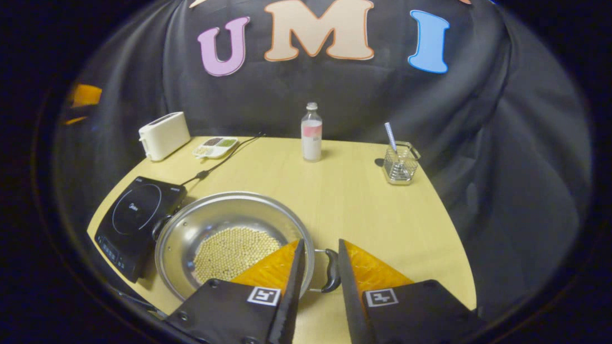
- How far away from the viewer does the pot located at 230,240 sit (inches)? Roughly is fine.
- 12 in
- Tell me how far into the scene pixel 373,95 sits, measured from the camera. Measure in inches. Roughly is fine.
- 22 in
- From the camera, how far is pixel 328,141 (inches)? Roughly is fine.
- 27 in
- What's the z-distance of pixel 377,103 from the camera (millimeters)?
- 563 mm
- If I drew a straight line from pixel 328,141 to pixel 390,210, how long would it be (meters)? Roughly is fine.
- 0.42 m
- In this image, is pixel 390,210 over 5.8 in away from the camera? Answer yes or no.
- Yes
